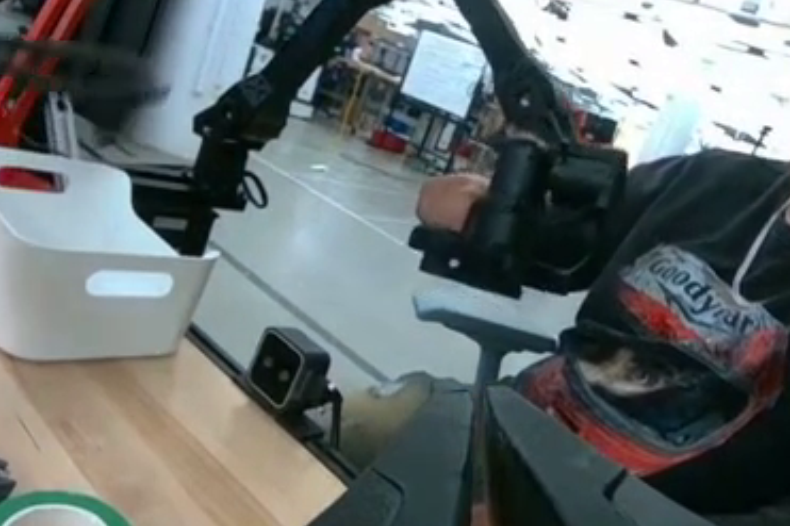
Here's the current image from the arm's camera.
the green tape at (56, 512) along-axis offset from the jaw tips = 151 millimeters
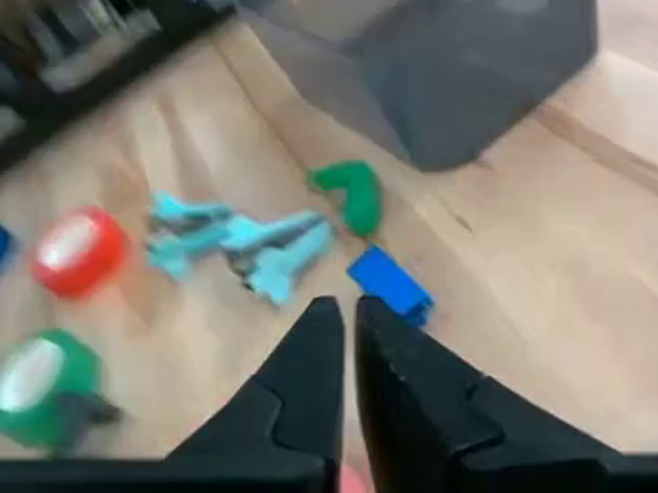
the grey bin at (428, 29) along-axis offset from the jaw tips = 185 millimeters
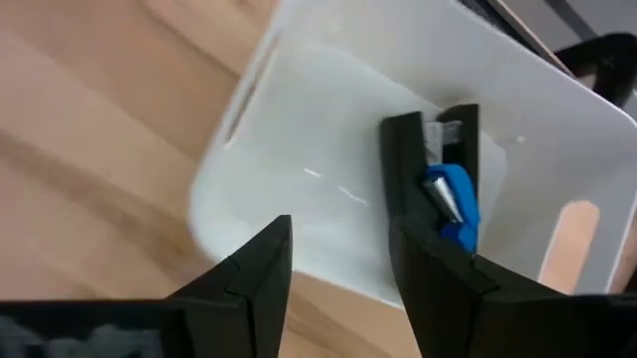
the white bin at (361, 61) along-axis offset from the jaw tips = 129 millimeters
